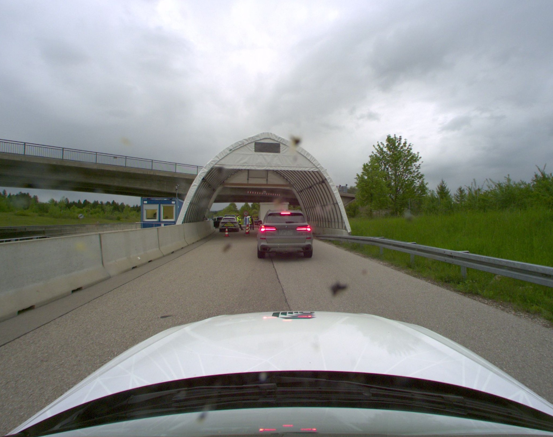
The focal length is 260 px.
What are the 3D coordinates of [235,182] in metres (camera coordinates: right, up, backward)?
(-3.99, 3.48, -25.84)

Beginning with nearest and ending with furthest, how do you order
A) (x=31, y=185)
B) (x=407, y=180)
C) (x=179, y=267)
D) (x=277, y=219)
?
(x=179, y=267), (x=277, y=219), (x=407, y=180), (x=31, y=185)

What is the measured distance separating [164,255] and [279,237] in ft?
16.2

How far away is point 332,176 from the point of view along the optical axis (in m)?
16.7

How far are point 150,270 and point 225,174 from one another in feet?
55.3

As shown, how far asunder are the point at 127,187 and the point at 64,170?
554cm

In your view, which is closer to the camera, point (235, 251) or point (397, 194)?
point (235, 251)

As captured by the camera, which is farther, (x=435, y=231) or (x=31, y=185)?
(x=31, y=185)

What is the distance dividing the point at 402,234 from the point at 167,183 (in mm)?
28187

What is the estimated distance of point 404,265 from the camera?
25.1ft

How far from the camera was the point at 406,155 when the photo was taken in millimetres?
30427

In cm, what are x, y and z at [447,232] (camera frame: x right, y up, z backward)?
(616, -48, -904)

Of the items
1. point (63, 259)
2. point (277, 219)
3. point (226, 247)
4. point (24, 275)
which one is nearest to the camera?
point (24, 275)

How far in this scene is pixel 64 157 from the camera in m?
25.3

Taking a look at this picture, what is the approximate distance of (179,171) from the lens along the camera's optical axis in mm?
31007

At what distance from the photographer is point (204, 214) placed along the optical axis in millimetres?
25117

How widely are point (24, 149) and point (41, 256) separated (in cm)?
2660

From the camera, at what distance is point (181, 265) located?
329 inches

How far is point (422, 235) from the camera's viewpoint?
10.4 m

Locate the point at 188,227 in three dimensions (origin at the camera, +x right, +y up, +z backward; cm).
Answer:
(-490, -49, -1486)

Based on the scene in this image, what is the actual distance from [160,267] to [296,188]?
1923 centimetres

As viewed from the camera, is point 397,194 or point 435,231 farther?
point 397,194

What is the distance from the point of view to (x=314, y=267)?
757cm
